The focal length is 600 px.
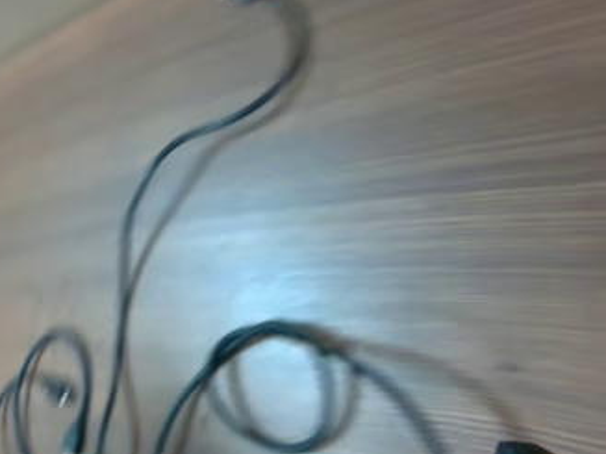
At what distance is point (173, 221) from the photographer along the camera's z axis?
0.453 metres

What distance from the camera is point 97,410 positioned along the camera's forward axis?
0.461 metres

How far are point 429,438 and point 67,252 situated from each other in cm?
36.1

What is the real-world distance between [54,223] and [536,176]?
0.423 meters

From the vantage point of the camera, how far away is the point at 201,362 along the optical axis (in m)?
0.409

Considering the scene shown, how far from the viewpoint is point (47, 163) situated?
57.5cm

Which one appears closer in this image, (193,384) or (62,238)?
(193,384)

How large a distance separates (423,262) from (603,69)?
12.2 cm

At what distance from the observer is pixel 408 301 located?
1.093 ft

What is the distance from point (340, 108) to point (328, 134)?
0.056ft

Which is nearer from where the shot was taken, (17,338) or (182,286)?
(182,286)

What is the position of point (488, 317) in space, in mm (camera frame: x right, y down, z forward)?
(89, 45, 309)

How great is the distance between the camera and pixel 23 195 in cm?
59.1

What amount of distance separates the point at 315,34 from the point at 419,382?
23.1 cm

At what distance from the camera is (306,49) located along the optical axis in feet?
1.338

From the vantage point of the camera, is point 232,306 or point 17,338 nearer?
point 232,306

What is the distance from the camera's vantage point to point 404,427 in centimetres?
32.0

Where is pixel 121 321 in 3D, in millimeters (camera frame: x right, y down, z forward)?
(-146, 76, 465)

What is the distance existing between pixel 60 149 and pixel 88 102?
0.183ft

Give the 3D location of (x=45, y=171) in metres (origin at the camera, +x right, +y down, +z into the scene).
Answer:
(-0.258, -0.056, 0.574)

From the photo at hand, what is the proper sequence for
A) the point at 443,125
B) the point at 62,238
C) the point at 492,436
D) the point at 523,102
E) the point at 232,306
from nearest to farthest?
the point at 492,436, the point at 523,102, the point at 443,125, the point at 232,306, the point at 62,238

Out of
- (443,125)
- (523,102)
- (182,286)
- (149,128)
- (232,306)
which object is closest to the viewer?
(523,102)

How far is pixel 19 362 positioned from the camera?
538 mm
